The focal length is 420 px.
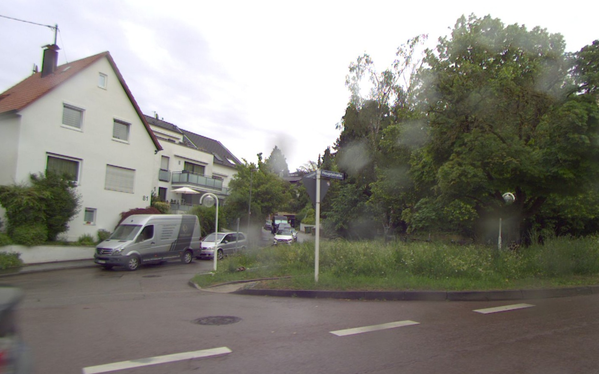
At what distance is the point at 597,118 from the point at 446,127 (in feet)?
11.5

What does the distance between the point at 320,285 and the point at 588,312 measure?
15.6ft

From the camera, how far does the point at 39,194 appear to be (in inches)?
796

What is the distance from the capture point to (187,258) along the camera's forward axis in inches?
899

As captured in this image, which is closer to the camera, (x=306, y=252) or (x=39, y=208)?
(x=306, y=252)

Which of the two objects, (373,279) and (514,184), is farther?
(514,184)

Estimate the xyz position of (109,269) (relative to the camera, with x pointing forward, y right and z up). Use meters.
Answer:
(17.99, -8.27, -3.44)

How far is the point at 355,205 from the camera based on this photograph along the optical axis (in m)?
27.6

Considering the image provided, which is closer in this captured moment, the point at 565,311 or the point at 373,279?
the point at 565,311

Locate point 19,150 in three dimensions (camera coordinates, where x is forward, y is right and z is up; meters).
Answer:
(21.11, -14.04, 1.72)

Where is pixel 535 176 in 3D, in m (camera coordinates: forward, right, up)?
(10.94, 6.07, 0.26)

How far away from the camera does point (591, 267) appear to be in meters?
10.8

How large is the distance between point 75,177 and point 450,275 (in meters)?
21.7

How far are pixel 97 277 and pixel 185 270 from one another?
13.0ft

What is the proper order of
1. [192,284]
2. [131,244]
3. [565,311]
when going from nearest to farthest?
[565,311] → [192,284] → [131,244]

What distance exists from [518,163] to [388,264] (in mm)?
4207

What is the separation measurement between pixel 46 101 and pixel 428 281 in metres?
21.9

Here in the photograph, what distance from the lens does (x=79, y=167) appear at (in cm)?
2373

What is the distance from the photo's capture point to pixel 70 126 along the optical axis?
23.3m

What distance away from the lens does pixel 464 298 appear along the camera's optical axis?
26.4 feet

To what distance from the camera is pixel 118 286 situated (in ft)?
38.1

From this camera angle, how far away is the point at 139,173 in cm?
2703

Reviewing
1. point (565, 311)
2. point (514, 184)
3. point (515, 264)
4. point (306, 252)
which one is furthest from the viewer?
point (306, 252)
